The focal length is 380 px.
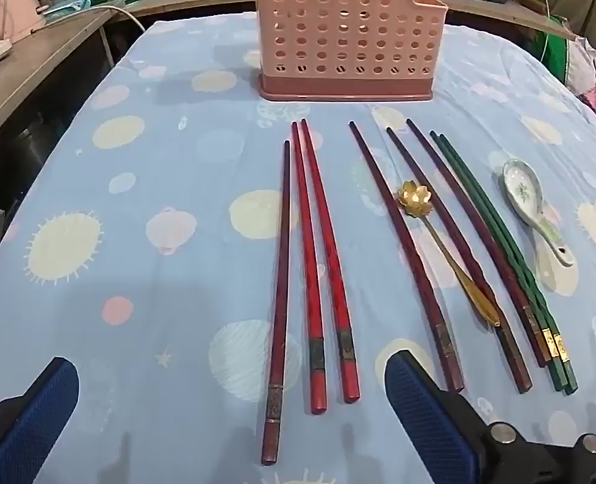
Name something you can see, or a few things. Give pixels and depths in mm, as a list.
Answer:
- white ceramic spoon [532,210]: 263 mm
- pink perforated utensil holder [343,27]: 299 mm
- gold flower spoon [447,253]: 237 mm

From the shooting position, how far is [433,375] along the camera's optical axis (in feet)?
0.605

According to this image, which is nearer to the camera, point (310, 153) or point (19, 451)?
point (19, 451)

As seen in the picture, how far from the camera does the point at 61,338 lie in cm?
18.6

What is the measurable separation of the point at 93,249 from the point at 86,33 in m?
0.465

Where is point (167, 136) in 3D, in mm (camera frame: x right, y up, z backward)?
(-114, 95, -310)

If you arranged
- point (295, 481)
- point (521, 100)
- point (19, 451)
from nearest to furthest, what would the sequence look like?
point (19, 451) < point (295, 481) < point (521, 100)

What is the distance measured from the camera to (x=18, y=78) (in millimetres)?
350

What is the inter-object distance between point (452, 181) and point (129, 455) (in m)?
0.286

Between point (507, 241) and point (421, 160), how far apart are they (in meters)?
0.099

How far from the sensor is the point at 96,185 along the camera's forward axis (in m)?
0.270

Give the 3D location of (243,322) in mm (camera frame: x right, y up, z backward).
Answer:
(-29, -44, -201)

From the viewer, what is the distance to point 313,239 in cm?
24.0

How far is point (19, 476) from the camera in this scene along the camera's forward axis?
2.12 inches

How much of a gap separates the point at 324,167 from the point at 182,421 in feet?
0.670

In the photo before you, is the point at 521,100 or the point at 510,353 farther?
the point at 521,100

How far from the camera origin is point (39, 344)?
0.182 m

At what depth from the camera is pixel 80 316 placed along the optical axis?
0.196m
